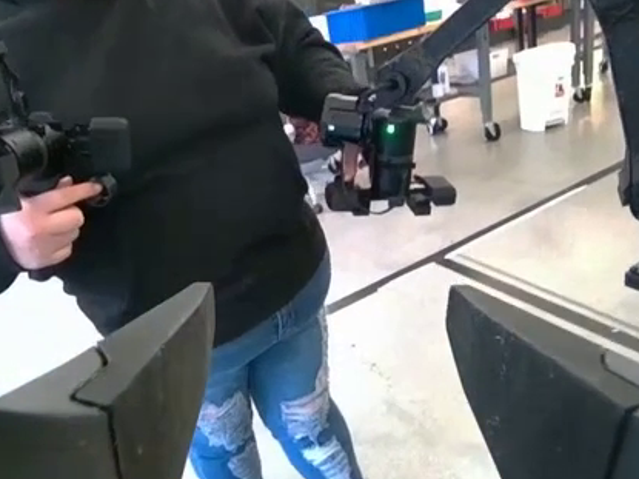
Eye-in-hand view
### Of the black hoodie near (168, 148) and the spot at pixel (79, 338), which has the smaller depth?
black hoodie near (168, 148)

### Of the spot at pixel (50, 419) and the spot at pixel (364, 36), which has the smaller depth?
spot at pixel (50, 419)

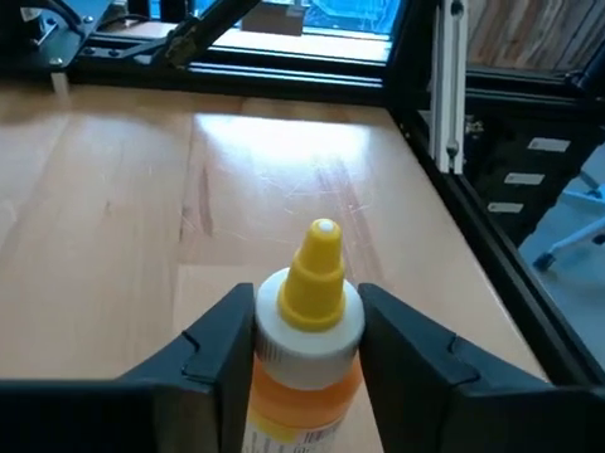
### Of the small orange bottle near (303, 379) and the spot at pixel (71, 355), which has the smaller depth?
small orange bottle near (303, 379)

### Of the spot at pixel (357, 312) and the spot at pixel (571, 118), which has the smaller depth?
spot at pixel (357, 312)

